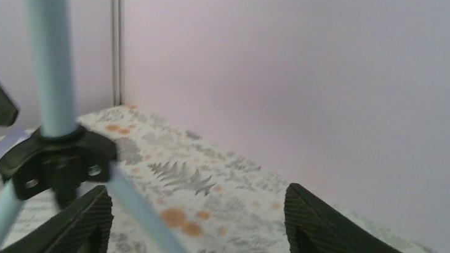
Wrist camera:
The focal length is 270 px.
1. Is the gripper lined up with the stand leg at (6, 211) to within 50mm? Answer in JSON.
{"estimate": false}
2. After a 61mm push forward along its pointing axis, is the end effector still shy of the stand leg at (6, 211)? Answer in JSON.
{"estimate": false}
